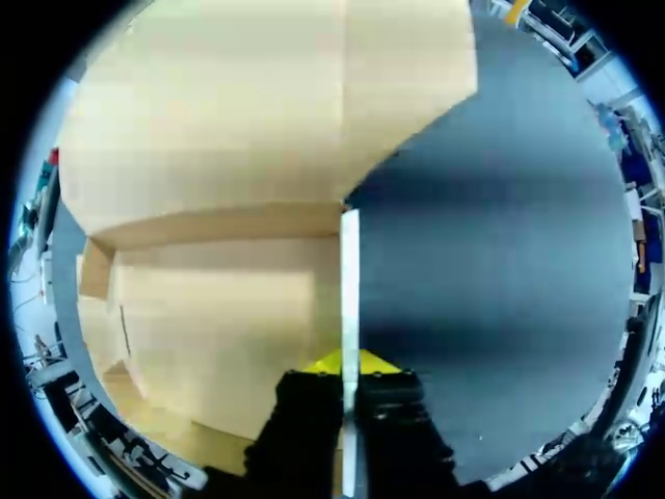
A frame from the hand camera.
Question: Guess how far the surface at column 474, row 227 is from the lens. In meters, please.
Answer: approx. 0.107 m

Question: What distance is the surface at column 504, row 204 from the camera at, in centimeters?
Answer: approx. 10.6 cm

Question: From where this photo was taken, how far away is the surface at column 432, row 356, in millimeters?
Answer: approx. 107 mm

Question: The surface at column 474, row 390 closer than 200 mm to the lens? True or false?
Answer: true

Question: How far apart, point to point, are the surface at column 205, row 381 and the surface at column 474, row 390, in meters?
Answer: approx. 0.178 m

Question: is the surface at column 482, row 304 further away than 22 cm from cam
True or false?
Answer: false

